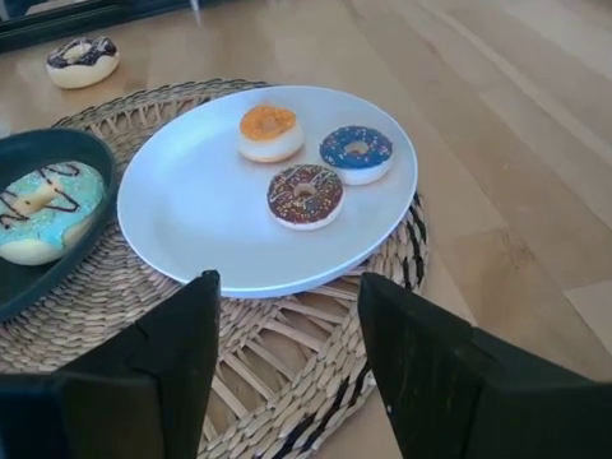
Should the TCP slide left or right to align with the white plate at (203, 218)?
Left

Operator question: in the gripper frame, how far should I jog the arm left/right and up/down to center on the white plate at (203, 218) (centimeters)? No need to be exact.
5 cm left and 4 cm down

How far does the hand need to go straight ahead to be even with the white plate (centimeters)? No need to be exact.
Approx. 17 cm

